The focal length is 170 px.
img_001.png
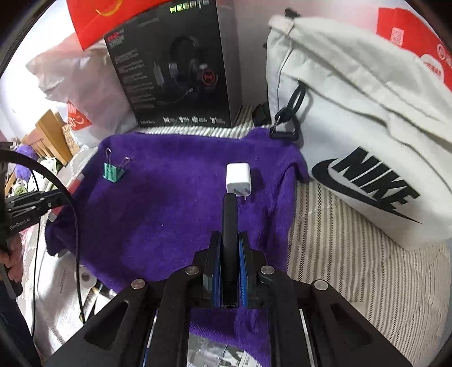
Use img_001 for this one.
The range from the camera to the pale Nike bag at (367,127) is eleven centimetres.
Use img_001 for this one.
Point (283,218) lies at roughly fifteen centimetres from the camera.
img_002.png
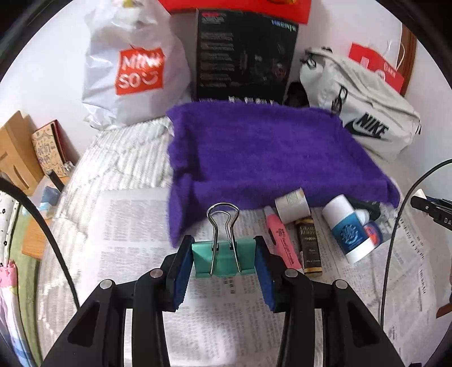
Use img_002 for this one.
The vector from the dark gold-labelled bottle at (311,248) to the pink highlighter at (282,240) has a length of three centimetres.
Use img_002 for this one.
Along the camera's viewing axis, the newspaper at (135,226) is seventeen centimetres out.
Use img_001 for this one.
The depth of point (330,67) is eleven centimetres.
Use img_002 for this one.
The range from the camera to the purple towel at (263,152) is twenty-five centimetres.
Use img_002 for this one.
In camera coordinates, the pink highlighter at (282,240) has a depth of sixteen centimetres.
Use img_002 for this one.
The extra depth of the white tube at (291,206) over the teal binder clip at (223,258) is six centimetres.
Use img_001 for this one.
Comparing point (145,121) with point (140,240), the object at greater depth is point (145,121).
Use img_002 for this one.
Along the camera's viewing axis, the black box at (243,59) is twenty-seven centimetres out.
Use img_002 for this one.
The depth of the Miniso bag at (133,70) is twenty centimetres.
